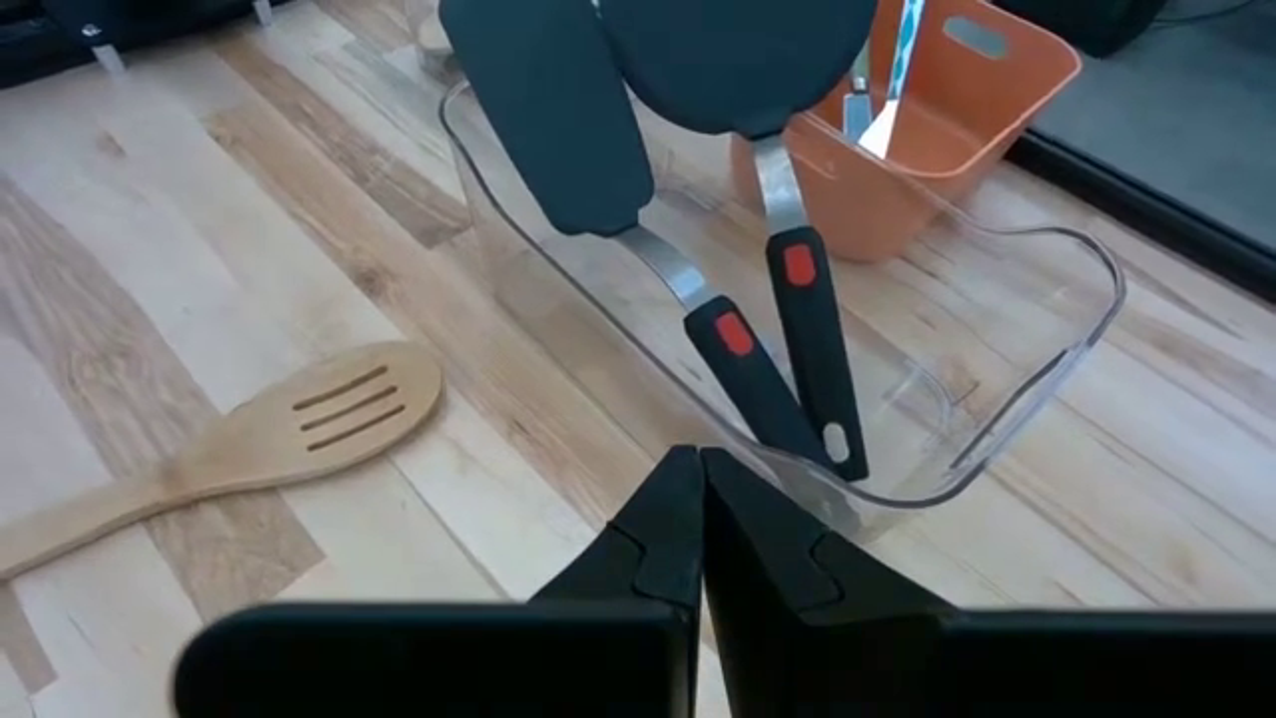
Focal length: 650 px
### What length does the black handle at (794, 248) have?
Approximately 115 mm.

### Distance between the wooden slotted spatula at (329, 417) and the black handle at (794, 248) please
Approximately 227 mm.

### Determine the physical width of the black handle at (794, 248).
Approximately 23 mm.

